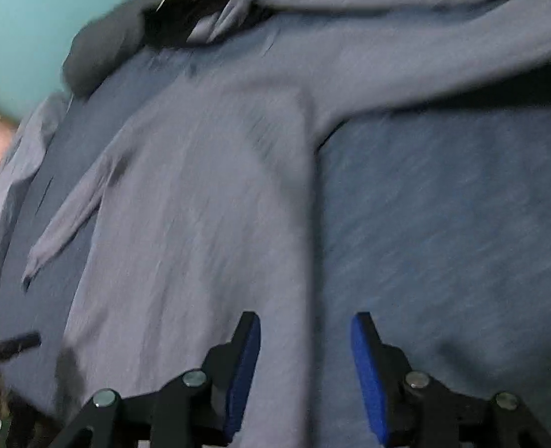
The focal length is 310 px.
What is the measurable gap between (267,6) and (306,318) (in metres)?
0.604

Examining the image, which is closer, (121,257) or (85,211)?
(121,257)

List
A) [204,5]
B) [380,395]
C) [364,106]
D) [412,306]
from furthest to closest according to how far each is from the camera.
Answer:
1. [204,5]
2. [364,106]
3. [412,306]
4. [380,395]

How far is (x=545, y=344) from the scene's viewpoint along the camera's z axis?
12.8 centimetres

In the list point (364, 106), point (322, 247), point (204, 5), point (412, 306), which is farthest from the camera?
point (204, 5)

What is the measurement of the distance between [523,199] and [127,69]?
1.125m

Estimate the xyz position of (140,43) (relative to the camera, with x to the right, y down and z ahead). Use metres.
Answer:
(-0.489, -0.638, 0.878)

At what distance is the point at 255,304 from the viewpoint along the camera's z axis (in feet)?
0.837

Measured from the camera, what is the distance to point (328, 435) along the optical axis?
0.180 metres

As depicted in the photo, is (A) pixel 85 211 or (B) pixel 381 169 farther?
(A) pixel 85 211

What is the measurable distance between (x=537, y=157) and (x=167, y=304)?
15.27 inches

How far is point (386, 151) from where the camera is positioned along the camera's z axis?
0.269m

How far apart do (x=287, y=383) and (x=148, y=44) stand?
0.991 metres

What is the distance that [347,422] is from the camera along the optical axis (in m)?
0.178

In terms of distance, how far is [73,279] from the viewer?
0.481 metres

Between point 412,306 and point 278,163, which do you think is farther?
point 278,163

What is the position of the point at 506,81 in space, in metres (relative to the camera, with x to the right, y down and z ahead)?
(0.231, -0.152, 0.224)

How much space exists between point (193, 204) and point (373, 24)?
365mm

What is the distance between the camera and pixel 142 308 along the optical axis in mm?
337

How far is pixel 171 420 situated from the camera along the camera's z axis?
0.198 ft

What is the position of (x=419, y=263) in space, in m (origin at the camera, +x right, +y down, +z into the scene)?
(0.105, 0.028, 0.206)

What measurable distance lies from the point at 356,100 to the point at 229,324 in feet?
0.832

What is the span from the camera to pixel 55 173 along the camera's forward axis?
82.8 cm
